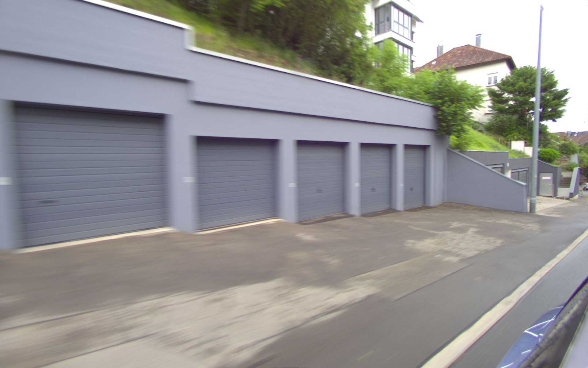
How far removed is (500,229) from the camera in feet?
29.0

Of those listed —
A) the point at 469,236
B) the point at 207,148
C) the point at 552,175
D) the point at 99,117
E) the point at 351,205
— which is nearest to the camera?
the point at 99,117

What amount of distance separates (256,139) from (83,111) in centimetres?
378

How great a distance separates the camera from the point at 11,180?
15.7 feet

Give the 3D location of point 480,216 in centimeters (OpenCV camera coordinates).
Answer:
(692, 127, 1106)

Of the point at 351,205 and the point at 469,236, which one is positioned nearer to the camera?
the point at 469,236

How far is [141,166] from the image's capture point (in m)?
6.22

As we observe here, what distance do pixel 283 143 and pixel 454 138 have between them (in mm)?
14061

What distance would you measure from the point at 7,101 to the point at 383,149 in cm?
1079

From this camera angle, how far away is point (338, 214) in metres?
9.89

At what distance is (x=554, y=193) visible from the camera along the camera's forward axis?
2572cm

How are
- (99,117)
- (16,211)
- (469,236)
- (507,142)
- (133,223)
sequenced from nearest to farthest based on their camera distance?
1. (16,211)
2. (99,117)
3. (133,223)
4. (469,236)
5. (507,142)

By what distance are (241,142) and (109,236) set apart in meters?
3.52

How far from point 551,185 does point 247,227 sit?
29.8m

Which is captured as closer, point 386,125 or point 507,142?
point 386,125

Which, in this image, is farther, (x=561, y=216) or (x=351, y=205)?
(x=561, y=216)

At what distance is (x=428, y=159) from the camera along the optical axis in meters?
14.1

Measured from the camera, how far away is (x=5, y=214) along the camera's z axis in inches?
185

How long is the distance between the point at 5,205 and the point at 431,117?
14.2 meters

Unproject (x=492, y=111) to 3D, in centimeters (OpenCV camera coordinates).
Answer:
(2312, -760, 3465)

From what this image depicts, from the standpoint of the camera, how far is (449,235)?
7.65 metres

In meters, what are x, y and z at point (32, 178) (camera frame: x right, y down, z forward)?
(-4.34, -0.04, 5.12)

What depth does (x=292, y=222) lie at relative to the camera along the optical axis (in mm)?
8175
